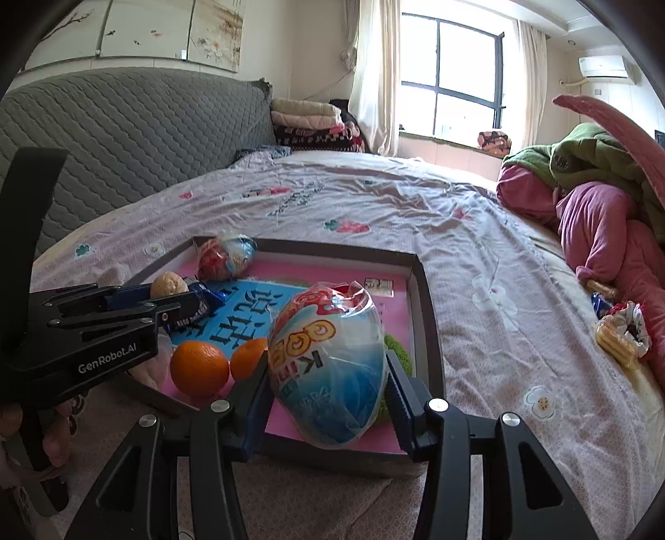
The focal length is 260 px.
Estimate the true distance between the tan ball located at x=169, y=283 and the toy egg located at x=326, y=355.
14.0 centimetres
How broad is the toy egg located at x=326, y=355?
4.1 centimetres
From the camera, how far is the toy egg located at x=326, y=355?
7.9 centimetres
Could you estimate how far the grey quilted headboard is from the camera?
58.3 centimetres
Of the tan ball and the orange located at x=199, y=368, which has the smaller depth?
The orange
